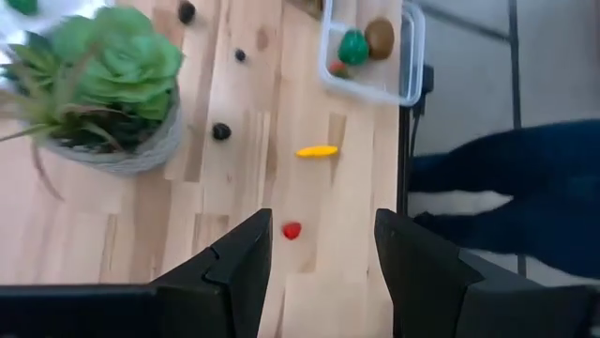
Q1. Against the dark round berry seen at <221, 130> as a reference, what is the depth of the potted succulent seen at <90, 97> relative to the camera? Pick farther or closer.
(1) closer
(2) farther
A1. (1) closer

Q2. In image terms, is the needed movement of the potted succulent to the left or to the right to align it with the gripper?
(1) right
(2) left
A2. (1) right

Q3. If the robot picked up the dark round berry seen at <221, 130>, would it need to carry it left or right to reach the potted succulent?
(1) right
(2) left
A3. (2) left

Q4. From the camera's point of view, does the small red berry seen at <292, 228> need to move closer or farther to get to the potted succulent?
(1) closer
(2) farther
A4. (1) closer

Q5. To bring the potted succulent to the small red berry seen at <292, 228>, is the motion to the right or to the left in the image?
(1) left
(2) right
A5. (2) right

